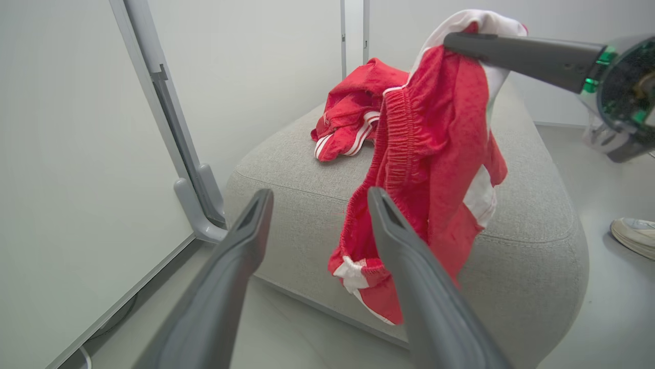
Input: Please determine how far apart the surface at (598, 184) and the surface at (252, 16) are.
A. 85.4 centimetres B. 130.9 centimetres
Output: B.
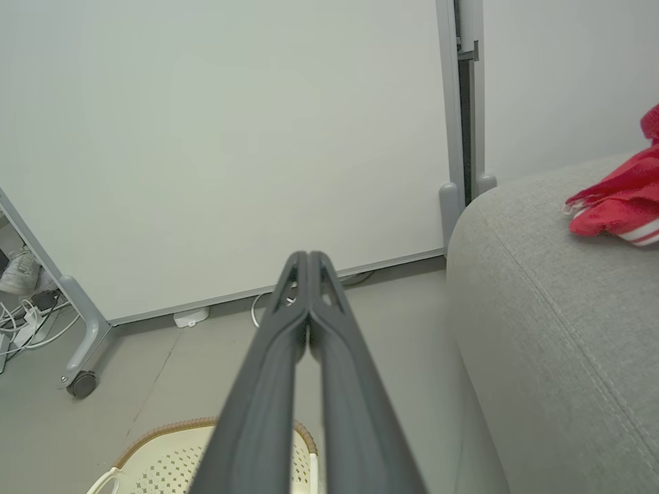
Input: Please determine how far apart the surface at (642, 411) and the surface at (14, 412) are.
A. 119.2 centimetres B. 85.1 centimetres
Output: A.
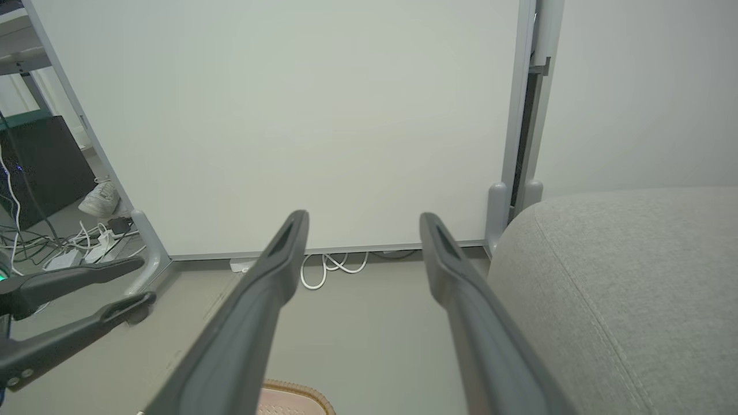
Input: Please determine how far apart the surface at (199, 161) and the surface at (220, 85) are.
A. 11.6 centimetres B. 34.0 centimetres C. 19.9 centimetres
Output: C.
